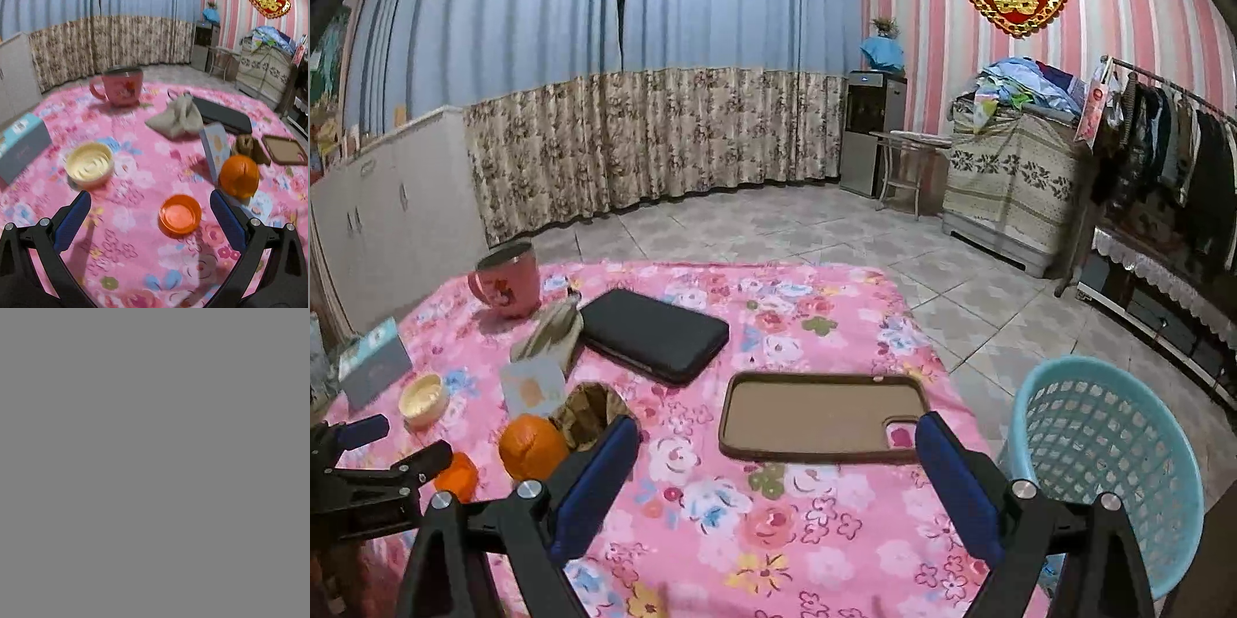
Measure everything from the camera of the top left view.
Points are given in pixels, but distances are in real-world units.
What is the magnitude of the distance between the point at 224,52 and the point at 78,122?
2.635 meters

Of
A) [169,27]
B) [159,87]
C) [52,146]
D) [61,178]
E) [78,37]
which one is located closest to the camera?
[61,178]

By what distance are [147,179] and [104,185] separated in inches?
1.93

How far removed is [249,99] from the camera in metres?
0.371

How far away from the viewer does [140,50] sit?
1.967 m

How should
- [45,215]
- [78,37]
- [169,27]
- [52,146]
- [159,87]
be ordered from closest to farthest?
[45,215] < [52,146] < [159,87] < [78,37] < [169,27]

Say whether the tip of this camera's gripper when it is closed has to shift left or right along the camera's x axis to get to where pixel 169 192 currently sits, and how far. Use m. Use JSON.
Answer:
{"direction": "right", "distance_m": 0.020}

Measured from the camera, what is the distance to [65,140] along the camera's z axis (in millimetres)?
200

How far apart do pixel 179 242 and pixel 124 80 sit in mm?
243

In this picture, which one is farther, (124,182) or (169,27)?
(169,27)

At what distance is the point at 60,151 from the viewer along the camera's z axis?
0.609ft

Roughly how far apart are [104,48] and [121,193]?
2230 millimetres

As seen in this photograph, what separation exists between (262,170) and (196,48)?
288.3 cm

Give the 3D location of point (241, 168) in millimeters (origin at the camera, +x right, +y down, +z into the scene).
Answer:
(88, 14, 130)

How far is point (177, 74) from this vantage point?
196.0 centimetres

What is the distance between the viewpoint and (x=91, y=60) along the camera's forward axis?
163.2 centimetres

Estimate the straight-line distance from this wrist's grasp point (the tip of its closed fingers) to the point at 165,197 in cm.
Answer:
2.7

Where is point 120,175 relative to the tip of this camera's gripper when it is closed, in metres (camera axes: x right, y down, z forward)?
(-0.035, -0.007, 0.034)

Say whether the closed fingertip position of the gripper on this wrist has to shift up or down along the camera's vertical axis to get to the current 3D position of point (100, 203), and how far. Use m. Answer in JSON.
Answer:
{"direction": "down", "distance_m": 0.019}

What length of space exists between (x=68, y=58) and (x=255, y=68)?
2.547 metres

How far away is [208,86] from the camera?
1713 millimetres

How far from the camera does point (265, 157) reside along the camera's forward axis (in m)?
0.154

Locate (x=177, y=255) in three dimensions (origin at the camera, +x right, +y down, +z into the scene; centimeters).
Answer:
(2.1, 9.0, 10.6)

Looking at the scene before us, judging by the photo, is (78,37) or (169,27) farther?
(169,27)

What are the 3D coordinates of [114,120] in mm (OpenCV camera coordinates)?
(-67, -57, 239)

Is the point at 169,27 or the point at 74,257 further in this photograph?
the point at 169,27

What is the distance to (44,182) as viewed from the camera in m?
0.147
